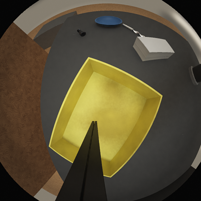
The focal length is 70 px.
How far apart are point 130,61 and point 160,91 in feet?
0.350

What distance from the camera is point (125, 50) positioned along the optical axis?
0.489 ft

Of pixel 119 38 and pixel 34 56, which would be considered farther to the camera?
pixel 34 56

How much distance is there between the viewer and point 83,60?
15.4 cm

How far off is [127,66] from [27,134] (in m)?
0.644

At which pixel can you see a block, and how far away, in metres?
(152,48), 0.104 metres

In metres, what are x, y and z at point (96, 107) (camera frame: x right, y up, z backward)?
(-0.008, -0.014, -0.142)

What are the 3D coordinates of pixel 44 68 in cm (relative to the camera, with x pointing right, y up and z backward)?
(-17.1, 9.8, -16.4)

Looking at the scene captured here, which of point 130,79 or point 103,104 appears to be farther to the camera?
point 103,104

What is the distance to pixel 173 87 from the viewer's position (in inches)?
5.25

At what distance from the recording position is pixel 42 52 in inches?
15.62

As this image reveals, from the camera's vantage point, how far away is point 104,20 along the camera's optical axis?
158 millimetres

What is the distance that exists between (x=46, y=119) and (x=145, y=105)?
0.792ft

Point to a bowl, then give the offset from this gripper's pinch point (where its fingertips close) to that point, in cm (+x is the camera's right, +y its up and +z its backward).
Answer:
[108, 21], offset (4.0, 33.7, -4.3)

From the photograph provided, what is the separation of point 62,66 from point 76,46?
0.073 m

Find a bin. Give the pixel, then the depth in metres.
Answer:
(112, 110), 0.139 metres

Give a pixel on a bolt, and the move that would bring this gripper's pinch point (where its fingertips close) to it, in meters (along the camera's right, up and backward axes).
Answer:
(81, 33), offset (-0.046, 0.236, -0.030)

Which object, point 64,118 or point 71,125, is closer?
point 64,118

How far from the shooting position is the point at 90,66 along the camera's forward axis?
0.118m

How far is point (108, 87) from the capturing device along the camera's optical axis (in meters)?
0.143

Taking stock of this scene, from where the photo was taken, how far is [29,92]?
1.106ft
